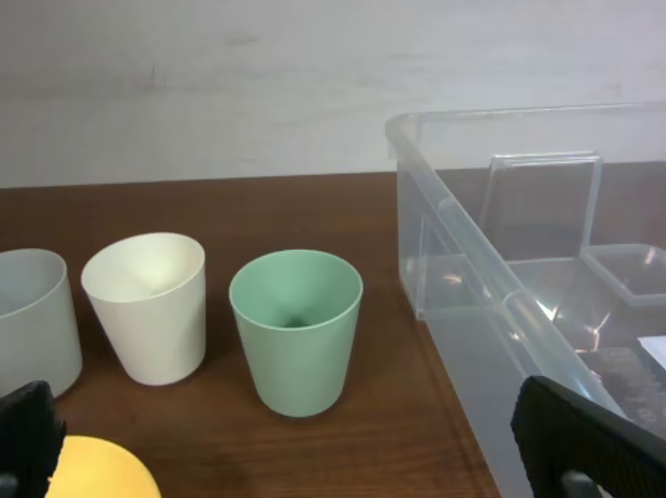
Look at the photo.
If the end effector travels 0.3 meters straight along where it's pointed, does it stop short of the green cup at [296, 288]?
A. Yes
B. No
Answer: B. No
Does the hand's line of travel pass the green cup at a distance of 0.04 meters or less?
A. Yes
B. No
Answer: B. No
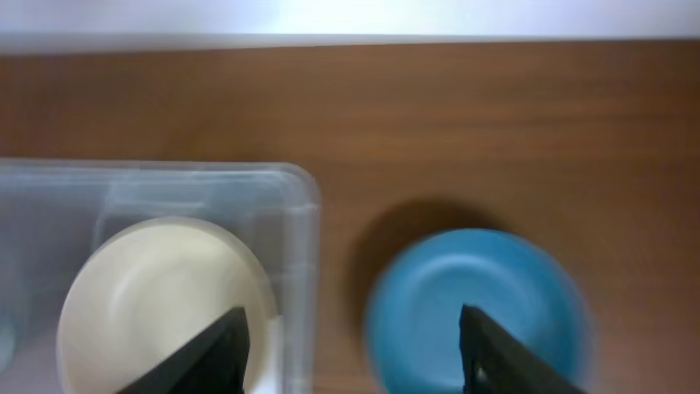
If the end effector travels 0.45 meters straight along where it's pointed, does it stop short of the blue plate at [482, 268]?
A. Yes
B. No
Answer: B. No
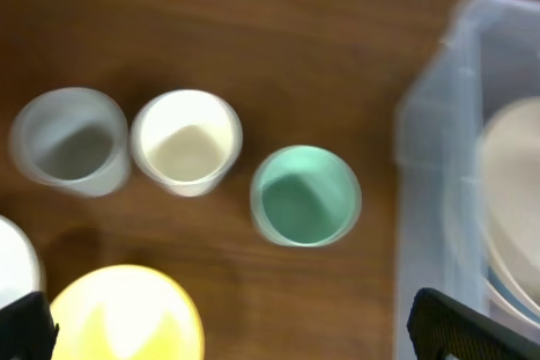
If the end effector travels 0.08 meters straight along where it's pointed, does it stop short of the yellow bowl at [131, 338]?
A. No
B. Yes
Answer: B. Yes
